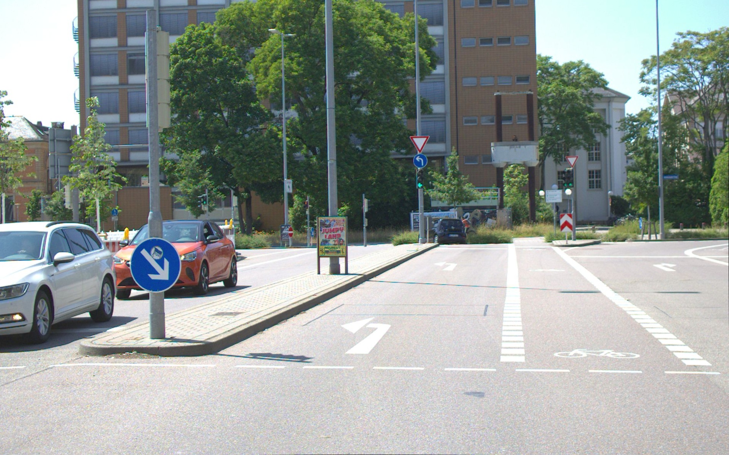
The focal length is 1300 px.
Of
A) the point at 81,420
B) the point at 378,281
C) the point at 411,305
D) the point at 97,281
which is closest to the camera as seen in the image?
the point at 81,420

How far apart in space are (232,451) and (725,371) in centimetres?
609

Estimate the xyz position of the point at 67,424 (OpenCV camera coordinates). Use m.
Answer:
(-2.16, 1.47, 9.52)

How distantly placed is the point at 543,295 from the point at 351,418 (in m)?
14.2

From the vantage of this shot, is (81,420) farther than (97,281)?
No

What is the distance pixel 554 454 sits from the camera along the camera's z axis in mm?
8376

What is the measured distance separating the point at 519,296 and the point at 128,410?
14150 millimetres

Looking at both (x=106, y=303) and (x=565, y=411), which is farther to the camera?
(x=106, y=303)

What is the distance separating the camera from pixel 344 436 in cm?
896

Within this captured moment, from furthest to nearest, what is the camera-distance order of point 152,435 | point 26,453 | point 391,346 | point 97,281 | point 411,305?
point 411,305
point 97,281
point 391,346
point 152,435
point 26,453

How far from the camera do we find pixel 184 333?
583 inches

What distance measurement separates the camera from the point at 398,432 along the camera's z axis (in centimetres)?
918

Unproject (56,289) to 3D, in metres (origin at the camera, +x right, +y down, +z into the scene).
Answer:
(-3.74, 0.81, 15.90)

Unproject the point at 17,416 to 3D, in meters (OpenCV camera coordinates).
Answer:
(-2.63, 1.47, 9.93)

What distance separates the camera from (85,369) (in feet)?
41.6

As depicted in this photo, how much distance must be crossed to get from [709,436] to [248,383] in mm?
4360

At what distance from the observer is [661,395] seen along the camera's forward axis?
35.8 feet

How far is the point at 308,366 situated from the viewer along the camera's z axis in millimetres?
12982

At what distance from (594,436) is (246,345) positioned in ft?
21.6

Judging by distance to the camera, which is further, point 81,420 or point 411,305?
point 411,305

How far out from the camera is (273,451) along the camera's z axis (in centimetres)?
842

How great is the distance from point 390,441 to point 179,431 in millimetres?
1542

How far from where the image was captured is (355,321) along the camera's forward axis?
18020 mm
